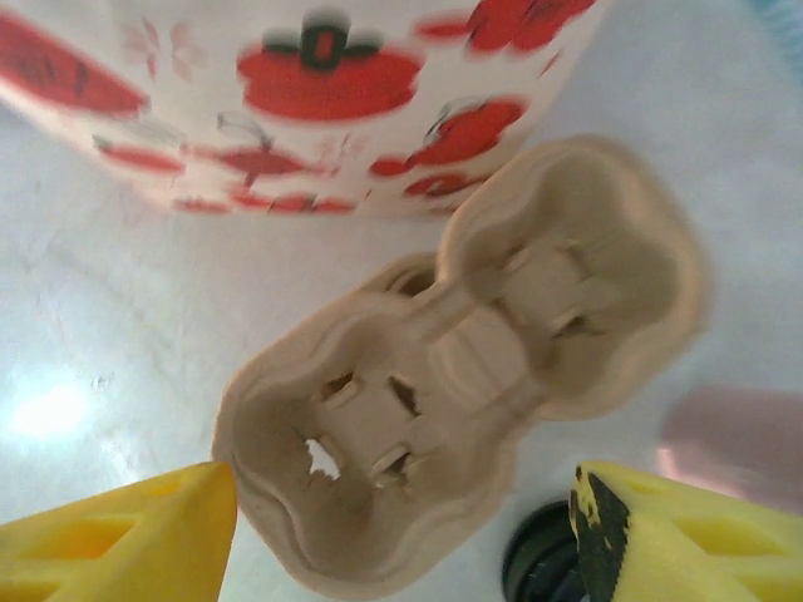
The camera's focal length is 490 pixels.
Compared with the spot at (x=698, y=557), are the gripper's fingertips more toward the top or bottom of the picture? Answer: Top.
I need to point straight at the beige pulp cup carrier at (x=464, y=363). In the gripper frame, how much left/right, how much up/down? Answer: Right 1.0 inches; down 1.5 inches.
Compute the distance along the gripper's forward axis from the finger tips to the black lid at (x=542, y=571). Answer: About 4.2 inches.
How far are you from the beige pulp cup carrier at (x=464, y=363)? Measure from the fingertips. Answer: About 4.4 inches.
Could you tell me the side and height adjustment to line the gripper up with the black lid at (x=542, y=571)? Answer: Right 3.1 inches; down 7.0 inches.
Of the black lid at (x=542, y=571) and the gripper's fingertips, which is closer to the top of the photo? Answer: The gripper's fingertips.
